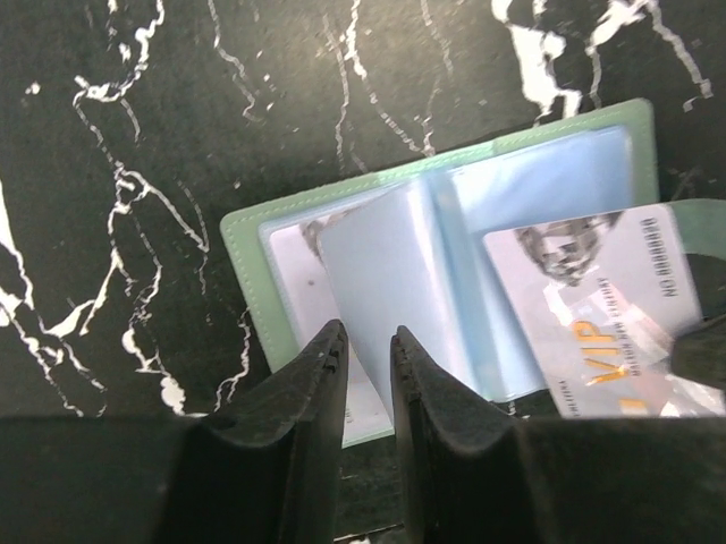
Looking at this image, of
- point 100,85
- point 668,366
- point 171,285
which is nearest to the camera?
point 668,366

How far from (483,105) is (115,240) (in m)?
0.140

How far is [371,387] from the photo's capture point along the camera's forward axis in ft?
0.623

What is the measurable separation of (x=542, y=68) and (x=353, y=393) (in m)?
0.138

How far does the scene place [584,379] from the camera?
165 mm

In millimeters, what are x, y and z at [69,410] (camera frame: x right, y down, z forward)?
(-115, 55, 194)

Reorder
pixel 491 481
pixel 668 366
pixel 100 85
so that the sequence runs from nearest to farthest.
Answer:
pixel 491 481 → pixel 668 366 → pixel 100 85

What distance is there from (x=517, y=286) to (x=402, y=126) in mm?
69

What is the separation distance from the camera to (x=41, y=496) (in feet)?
0.101

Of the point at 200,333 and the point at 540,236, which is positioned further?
the point at 200,333

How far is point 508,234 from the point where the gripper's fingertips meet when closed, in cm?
5.4

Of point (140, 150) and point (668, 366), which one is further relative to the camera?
point (140, 150)

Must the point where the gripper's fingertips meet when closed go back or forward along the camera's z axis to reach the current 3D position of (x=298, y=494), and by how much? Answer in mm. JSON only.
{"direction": "back", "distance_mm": 85}

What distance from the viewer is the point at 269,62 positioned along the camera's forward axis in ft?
0.540

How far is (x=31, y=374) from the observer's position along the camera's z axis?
18.8 centimetres

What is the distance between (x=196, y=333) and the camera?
18.9cm

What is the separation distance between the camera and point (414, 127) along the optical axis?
0.570ft

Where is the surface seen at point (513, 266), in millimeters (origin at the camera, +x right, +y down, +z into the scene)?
(49, -2, 157)

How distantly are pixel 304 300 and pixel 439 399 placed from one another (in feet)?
0.320

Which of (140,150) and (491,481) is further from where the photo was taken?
(140,150)

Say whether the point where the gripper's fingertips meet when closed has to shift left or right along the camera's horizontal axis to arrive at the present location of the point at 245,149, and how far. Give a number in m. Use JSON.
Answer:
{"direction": "left", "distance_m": 0.042}

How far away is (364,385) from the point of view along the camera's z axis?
189 mm

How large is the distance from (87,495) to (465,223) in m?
0.158

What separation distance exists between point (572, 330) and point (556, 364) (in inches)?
0.70

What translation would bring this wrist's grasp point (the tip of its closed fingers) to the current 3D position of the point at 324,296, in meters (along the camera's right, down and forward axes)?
(-0.015, -0.010, 0.028)

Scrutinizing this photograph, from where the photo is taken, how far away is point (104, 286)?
0.595 ft

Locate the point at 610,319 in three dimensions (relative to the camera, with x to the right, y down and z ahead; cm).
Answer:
(7.5, 1.4, 14.5)
